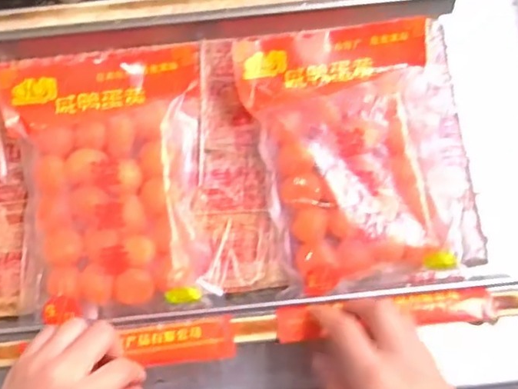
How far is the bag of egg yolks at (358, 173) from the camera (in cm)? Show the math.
Endpoints: (322, 29), (371, 278)
Real size: about 18.5 cm
Size in pixels = sqrt((371 - 322)^2 + (278 - 29)^2) = 254 px
Focal length: about 590 px
Depth = focal length * real size / size in pixels = 590 * 18.5 / 254 = 43.0 cm
